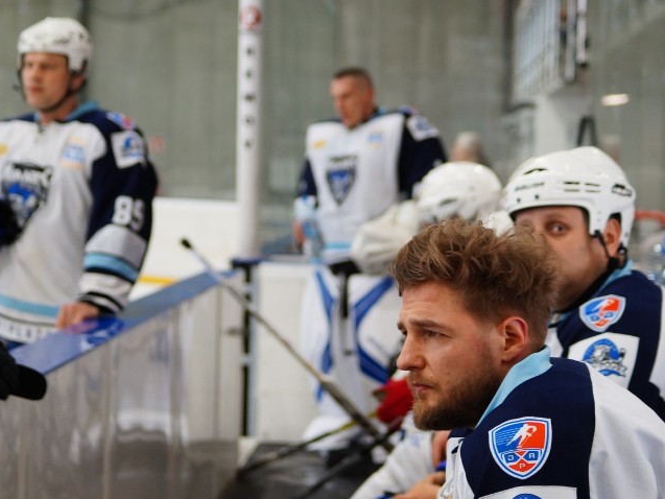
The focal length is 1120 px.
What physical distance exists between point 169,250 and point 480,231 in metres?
8.99

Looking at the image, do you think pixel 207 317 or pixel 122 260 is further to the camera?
pixel 207 317

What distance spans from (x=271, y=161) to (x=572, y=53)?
6.38 feet

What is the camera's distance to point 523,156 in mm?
8201

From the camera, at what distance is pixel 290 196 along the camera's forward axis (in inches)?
272

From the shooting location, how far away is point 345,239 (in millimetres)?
4825

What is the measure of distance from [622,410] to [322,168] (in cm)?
382

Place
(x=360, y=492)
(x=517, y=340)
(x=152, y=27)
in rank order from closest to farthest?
(x=517, y=340), (x=360, y=492), (x=152, y=27)

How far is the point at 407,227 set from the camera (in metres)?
4.25

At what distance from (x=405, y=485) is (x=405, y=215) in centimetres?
202

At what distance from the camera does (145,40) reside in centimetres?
1194

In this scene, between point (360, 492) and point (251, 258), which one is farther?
point (251, 258)

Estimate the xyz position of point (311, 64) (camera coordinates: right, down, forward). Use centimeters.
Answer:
(-15, -136, 826)

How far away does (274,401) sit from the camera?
4.90 meters

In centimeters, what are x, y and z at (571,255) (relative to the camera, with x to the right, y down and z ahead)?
(43, 1, 201)

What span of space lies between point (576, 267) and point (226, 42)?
1002cm

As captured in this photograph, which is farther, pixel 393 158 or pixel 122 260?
pixel 393 158

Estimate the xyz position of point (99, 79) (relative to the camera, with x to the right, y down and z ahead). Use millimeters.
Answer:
(-2500, -1822, 12036)

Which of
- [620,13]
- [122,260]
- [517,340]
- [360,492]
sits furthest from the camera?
[620,13]

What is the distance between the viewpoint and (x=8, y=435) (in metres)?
1.81

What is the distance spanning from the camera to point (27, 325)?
10.0 ft

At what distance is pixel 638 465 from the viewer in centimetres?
113

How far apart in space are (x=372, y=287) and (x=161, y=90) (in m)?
7.84
